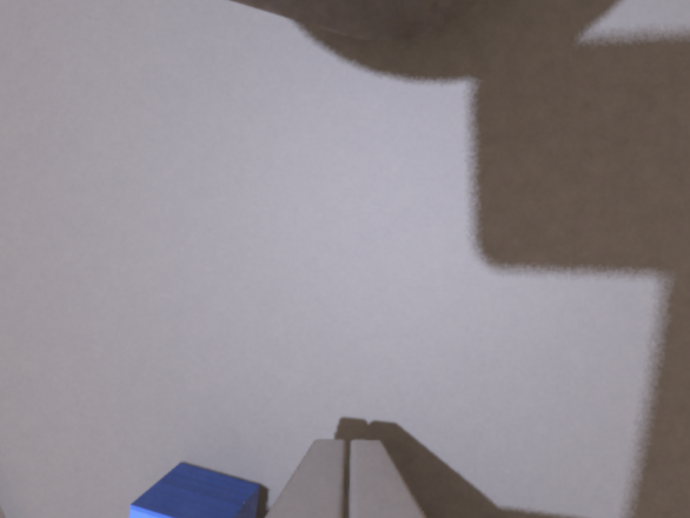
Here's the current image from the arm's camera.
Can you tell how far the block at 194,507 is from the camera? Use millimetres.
127 millimetres.

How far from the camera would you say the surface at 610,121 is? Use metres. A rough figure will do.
0.11 metres.

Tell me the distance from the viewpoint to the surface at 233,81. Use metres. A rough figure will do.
0.13 metres.

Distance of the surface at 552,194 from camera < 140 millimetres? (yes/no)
Yes.

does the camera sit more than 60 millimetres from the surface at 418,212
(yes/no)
Yes.

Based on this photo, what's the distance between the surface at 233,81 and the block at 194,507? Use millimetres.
94 millimetres.

